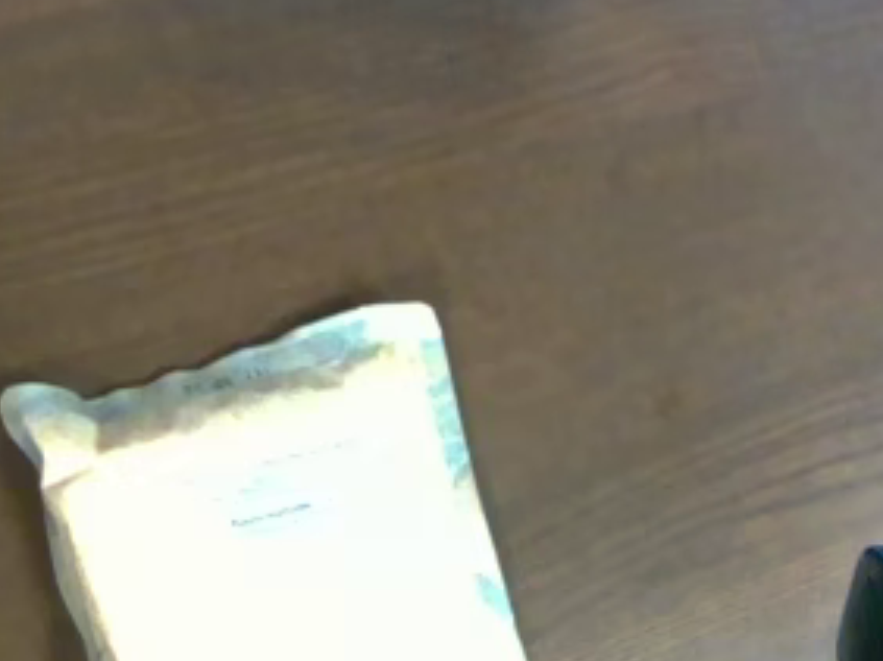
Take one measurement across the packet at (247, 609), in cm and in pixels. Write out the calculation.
Actual span ~ 13.5 cm
Opposite edges: (90, 645), (493, 553)
Apparent span = sqrt((493 - 90)**2 + (645 - 553)**2) = 413 px
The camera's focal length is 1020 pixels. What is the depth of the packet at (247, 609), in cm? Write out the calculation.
Distance from the camera = focal length * actual span / apparent span = 1020 * 13.5 / 413 = 33.3 cm
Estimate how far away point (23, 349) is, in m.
0.351
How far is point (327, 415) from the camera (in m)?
0.341
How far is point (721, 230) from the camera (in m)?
0.405
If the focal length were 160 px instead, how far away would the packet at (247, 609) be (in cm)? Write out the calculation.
Distance from the camera = focal length * actual span / apparent span = 160 * 13.5 / 413 = 5.2 cm
